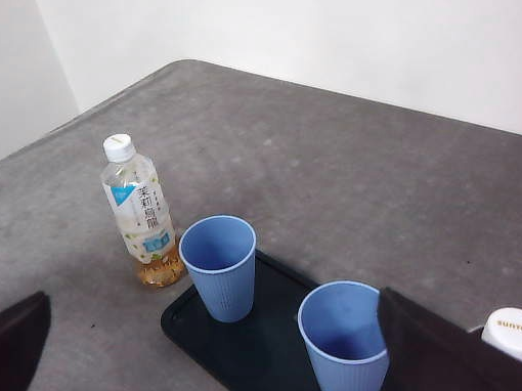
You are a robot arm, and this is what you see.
Toward the tray at (257, 356), the bottle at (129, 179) must move in the image in this vertical direction: down.
If the robot picked up the tray at (257, 356), it would carry it to the bottle by moving it to the left in the frame.
Given the location of the blue cup at (218, 246), the move that brings the bottle at (129, 179) there in camera terms is 9.6 centimeters right, 7.6 centimeters down and 3.9 centimeters forward.
